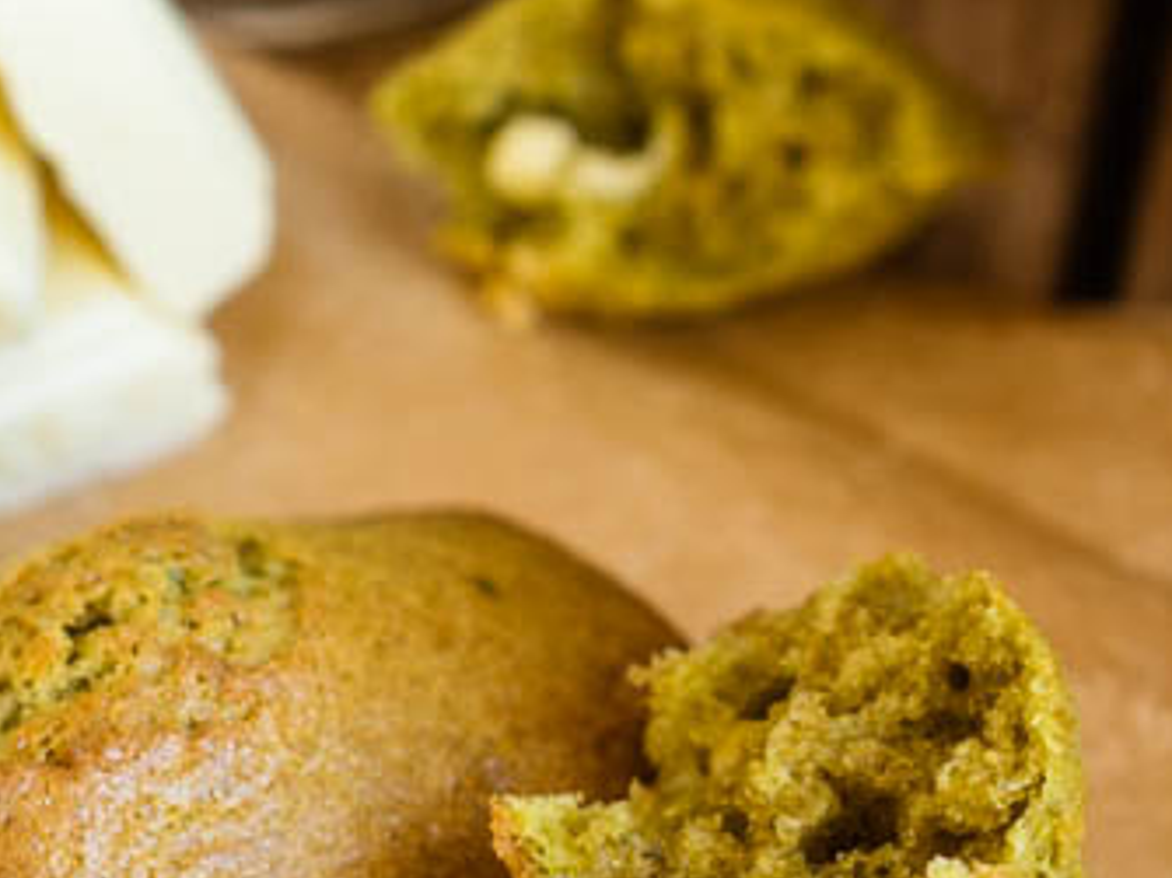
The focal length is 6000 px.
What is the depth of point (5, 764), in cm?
37.2
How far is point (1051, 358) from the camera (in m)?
0.437
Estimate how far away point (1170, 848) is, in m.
0.405
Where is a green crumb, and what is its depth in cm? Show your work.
Pixel: (676, 131)
Edges: (383, 131), (988, 131)
Size in the image = 988 - 383 = 605 px
Real size ~ 4.4 cm
Distance from the camera = focal length * real size / size in the image = 6000 * 4.4 / 605 = 43.6 cm
